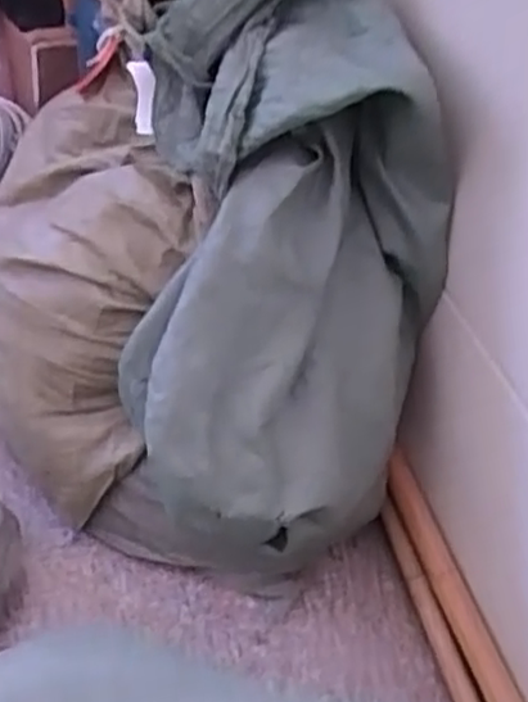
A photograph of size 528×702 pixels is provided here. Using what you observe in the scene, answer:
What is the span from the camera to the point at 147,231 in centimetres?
109.2

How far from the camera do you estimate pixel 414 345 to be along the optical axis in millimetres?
1184

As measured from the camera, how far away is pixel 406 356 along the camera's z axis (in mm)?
1179

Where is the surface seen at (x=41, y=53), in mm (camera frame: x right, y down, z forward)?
(-440, -590, 1644)

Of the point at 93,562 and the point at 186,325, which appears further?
the point at 93,562

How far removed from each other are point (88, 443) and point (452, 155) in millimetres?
649

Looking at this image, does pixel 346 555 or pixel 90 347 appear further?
pixel 346 555

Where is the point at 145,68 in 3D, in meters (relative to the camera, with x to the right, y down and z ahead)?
(-0.160, -0.383, 1.132)

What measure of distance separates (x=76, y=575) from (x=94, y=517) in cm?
8.9

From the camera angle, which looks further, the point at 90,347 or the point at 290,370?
the point at 90,347

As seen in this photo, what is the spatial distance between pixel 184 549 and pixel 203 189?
544mm

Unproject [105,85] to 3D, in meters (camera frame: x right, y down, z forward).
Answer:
(-0.240, -0.403, 1.264)

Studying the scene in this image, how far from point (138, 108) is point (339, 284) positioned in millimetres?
388

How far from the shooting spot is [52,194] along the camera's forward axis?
124.3cm

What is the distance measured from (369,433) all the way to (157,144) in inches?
18.98

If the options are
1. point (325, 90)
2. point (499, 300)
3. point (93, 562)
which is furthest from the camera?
point (93, 562)

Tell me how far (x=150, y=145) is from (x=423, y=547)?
27.47 inches

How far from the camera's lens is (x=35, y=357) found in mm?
1208

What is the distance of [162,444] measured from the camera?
3.403ft

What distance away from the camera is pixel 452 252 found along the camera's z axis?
1.11m

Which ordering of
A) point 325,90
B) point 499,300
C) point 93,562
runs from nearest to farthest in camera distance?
point 325,90 < point 499,300 < point 93,562

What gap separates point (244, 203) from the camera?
1.02 metres

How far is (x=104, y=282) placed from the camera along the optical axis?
43.95 inches
